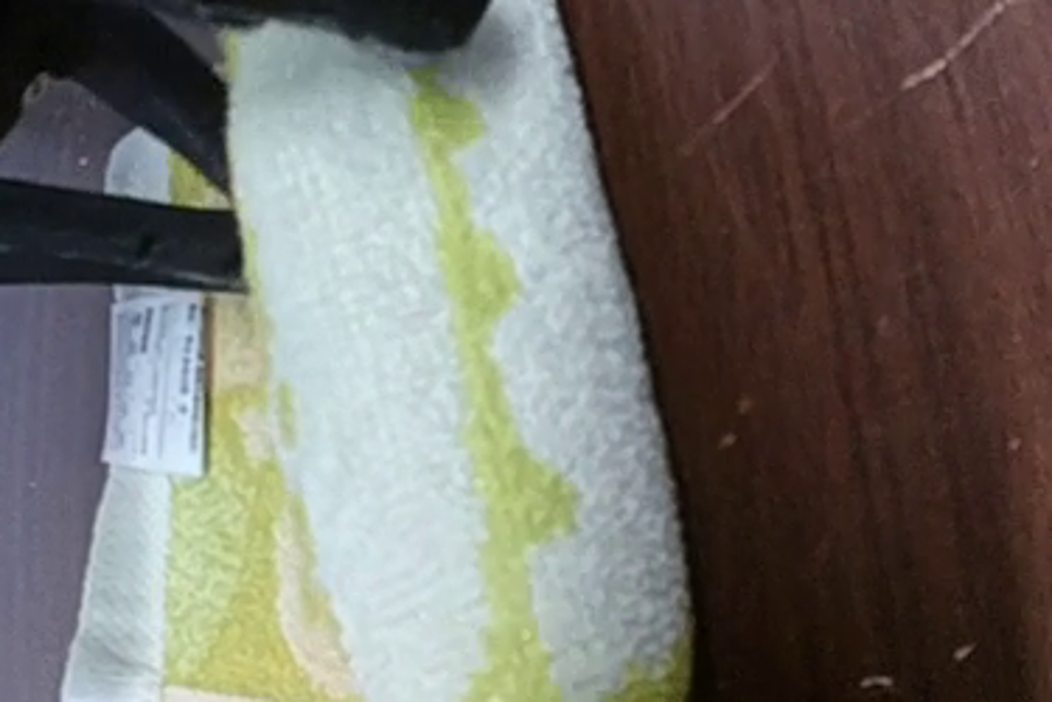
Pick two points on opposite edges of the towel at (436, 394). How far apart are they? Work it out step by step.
Real span ≈ 3.6 cm
Edge pixels: (273, 435), (641, 343)
Span in the image = √((641 - 273)² + (435 - 343)²) = 379 px
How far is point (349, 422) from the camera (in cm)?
8.0
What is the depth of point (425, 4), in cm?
9.1
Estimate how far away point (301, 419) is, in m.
0.085
